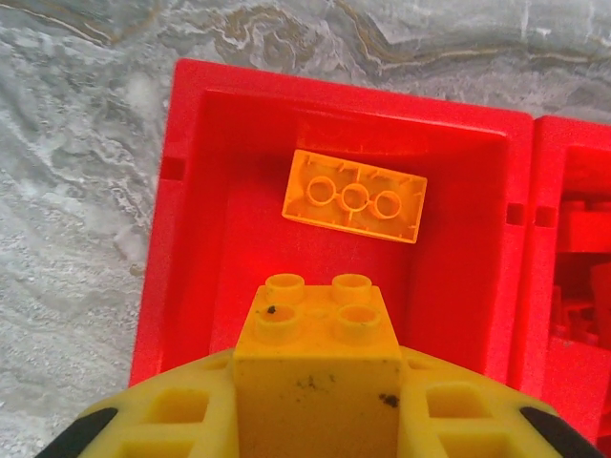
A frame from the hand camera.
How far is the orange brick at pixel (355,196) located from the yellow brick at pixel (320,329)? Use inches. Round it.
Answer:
4 inches
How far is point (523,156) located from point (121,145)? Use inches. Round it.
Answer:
7 inches
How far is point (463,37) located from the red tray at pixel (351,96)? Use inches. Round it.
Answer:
5 inches
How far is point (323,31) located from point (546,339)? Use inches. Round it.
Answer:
7 inches
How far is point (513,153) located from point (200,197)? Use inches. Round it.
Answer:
4 inches
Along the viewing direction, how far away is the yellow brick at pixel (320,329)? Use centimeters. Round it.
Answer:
7 centimeters
